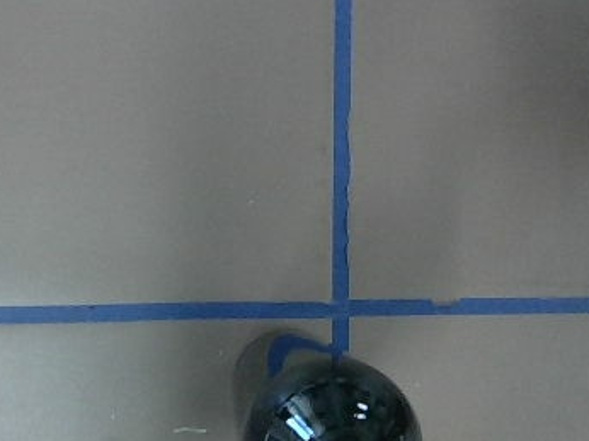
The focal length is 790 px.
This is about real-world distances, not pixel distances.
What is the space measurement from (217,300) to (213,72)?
12.9 cm

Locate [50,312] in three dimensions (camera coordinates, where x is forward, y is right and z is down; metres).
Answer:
(0.435, -0.137, 0.051)

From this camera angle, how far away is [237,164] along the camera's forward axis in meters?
0.450

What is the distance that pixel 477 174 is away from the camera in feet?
1.534

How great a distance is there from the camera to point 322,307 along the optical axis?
0.455m

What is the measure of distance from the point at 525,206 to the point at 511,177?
1.9 cm

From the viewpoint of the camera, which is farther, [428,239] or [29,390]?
[428,239]

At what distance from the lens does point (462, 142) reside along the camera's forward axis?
0.467m

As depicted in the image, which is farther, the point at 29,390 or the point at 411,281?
the point at 411,281

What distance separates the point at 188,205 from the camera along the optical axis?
1.462 ft

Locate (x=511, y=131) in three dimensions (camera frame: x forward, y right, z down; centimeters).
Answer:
(47.0, 12.7, -5.1)

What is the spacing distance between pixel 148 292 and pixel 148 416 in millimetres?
71

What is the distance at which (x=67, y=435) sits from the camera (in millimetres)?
435

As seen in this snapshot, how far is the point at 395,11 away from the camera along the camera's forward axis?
1.516ft

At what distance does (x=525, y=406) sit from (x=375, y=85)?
0.688 feet

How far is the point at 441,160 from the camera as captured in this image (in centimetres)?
46.5

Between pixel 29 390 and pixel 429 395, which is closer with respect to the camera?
pixel 29 390

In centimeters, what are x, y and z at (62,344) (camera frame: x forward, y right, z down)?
(43.6, -13.1, 7.0)

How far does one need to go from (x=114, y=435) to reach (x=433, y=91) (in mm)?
269

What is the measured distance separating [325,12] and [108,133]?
0.141 m

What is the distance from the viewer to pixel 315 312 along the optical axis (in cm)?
45.4
